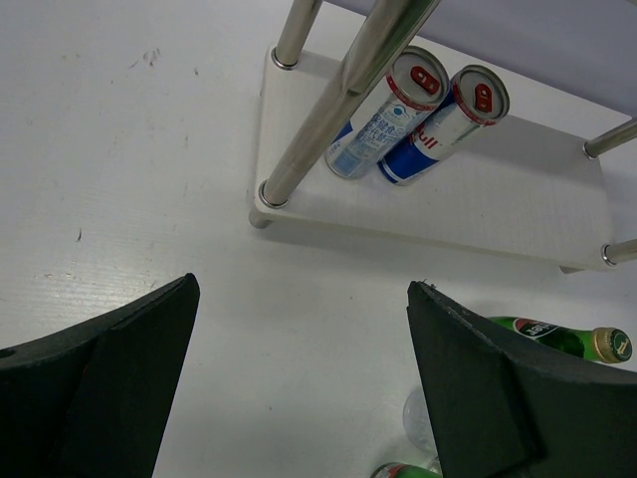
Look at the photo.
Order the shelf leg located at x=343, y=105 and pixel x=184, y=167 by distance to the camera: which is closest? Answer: The shelf leg located at x=343, y=105.
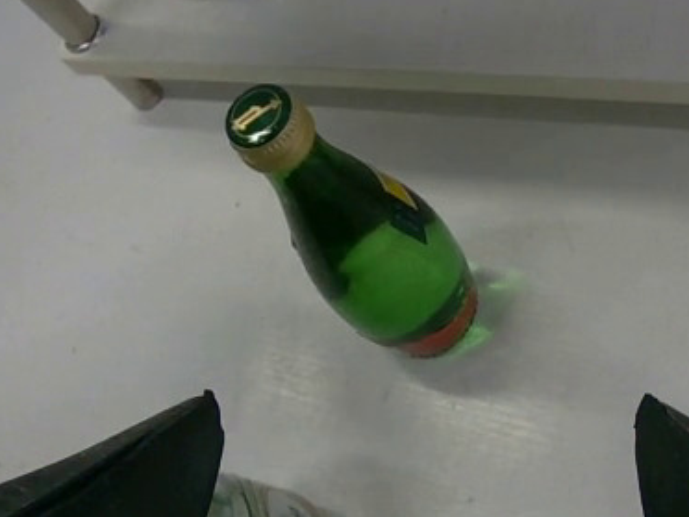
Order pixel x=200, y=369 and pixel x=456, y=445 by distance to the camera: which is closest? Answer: Pixel x=456, y=445.
